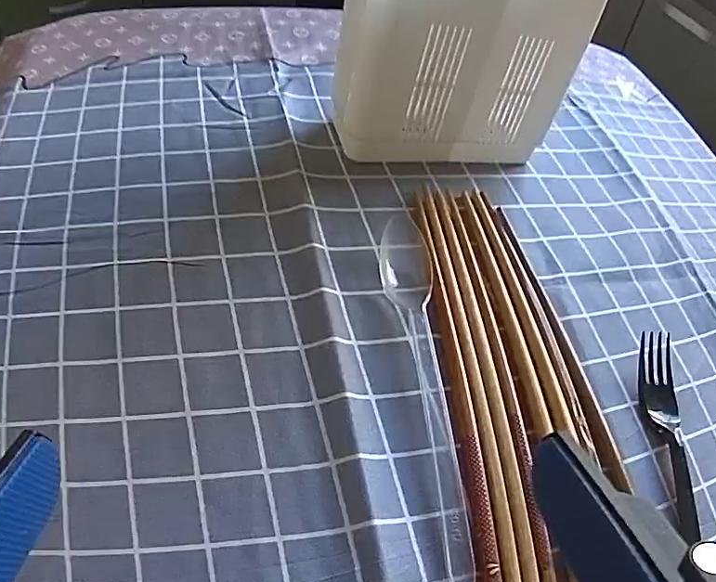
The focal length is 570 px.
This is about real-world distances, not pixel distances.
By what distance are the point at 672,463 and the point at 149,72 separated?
1.308 feet

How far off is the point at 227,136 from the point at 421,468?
0.220 m

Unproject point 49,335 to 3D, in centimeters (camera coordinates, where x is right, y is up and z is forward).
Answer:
(-13.4, -2.0, 22.4)

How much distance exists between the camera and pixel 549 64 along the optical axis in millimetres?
296

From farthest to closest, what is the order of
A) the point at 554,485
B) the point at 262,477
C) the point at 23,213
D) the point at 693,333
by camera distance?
the point at 693,333 → the point at 23,213 → the point at 262,477 → the point at 554,485

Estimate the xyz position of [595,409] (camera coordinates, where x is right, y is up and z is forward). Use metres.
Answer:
(0.113, -0.056, 0.250)

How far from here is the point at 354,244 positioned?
29.0 centimetres

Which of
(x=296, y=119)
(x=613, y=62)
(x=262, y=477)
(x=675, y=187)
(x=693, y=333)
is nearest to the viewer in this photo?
(x=262, y=477)

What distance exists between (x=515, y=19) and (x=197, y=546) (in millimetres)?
284

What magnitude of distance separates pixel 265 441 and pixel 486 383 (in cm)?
10.0

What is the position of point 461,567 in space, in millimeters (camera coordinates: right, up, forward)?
(42, -106, 199)

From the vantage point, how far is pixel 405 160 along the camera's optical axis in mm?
338

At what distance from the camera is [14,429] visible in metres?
0.194

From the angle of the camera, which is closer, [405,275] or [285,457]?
[285,457]

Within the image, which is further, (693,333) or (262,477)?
(693,333)

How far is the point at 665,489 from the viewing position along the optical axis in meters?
0.234

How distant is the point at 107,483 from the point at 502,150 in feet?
0.957

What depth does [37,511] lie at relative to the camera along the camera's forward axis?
89 millimetres

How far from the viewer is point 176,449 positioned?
0.206 metres

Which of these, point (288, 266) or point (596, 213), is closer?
point (288, 266)

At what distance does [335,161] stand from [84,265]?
0.511 feet

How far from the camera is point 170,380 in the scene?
22.4 centimetres

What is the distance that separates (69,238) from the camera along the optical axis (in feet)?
0.849
